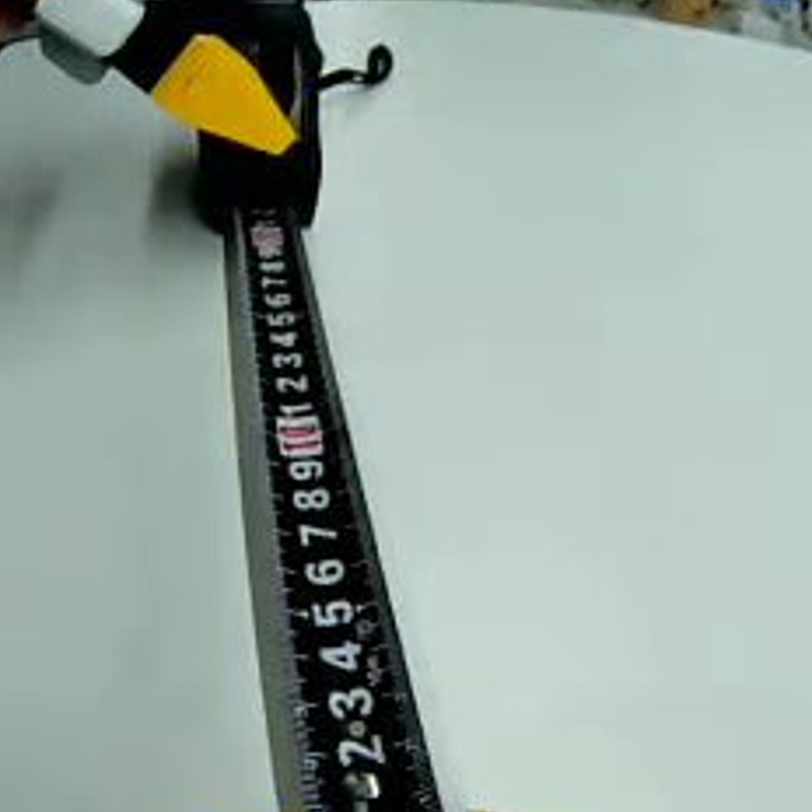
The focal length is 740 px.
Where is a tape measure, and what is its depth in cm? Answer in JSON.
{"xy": [334, 666], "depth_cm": 13.4}
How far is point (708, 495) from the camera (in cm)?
18.9
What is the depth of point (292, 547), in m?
0.15
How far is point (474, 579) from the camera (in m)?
0.17
